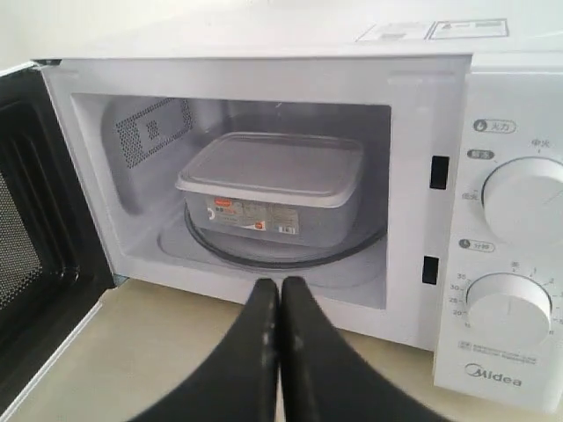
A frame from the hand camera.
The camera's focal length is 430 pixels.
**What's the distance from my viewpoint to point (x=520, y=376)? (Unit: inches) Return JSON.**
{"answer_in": 11.7}

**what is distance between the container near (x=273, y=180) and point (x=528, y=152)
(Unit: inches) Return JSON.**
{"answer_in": 9.3}

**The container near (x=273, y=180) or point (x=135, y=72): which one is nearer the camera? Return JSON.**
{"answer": "point (x=135, y=72)"}

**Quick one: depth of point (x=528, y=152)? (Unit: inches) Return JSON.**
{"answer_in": 8.8}

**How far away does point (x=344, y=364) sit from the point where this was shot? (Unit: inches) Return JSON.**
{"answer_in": 3.0}

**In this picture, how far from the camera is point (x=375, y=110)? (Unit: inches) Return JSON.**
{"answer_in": 11.9}

